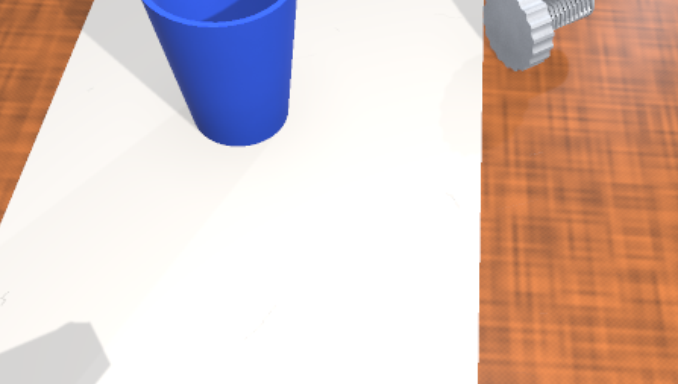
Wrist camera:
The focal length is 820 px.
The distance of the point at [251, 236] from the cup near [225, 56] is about 3.5 inches.
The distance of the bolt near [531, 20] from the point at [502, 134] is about 2.5 inches.
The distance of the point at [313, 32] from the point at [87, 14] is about 5.3 inches.
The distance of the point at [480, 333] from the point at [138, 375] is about 6.1 inches.
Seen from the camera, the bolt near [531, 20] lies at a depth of 17.5 inches.
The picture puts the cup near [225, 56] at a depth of 15.1 inches.
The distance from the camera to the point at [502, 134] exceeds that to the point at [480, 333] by 3.0 inches.
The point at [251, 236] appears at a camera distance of 16.2 inches.
